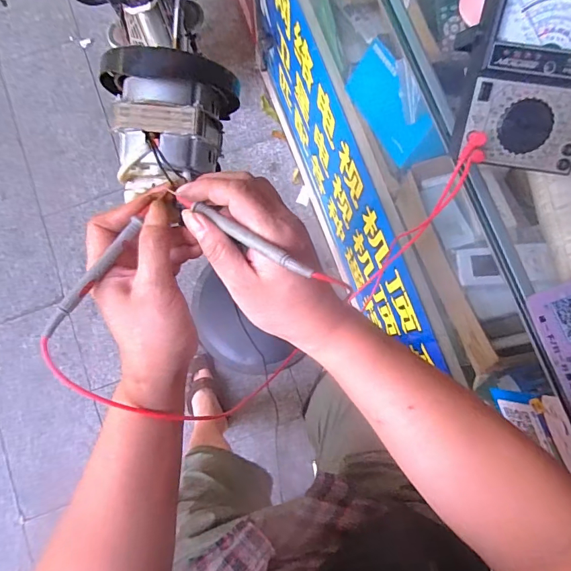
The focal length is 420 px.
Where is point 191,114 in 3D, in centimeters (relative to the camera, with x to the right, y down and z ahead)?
(-7.3, -13.4, 33.3)

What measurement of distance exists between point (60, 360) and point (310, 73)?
1147mm

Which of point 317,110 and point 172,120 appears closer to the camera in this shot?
point 172,120

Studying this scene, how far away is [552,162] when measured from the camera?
0.40 metres

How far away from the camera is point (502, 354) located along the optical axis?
0.52 metres

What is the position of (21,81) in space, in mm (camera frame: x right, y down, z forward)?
(-994, -768, 1601)

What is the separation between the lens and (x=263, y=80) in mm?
1570

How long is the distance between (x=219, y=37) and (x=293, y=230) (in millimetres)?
1736

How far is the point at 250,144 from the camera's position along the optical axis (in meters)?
1.56

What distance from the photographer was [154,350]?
317mm

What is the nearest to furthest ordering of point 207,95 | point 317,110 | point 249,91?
1. point 207,95
2. point 317,110
3. point 249,91

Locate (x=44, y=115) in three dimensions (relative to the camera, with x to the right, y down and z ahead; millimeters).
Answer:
(-875, -617, 1545)

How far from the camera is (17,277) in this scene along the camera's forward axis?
1.40 m

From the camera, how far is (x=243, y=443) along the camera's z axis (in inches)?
52.93

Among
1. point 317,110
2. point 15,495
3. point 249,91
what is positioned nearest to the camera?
point 317,110

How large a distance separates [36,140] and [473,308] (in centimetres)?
160.2

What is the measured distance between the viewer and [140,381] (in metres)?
0.32

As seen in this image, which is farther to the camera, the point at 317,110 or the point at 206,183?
the point at 317,110

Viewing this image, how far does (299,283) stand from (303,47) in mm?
788

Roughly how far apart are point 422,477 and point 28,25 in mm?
2104

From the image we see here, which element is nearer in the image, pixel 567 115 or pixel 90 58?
pixel 567 115

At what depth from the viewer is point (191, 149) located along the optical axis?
13.53 inches

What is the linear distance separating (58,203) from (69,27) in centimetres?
76.1
